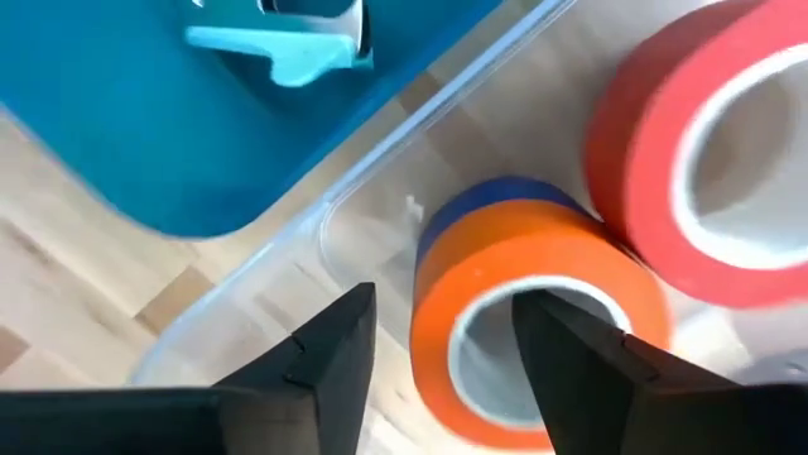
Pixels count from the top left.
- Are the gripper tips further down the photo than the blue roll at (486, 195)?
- Yes.
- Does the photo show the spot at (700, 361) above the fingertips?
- No.
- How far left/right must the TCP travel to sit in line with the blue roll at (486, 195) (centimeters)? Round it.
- Centering the tool tip on the blue roll at (486, 195) calls for a sideways translation of 1 cm right.
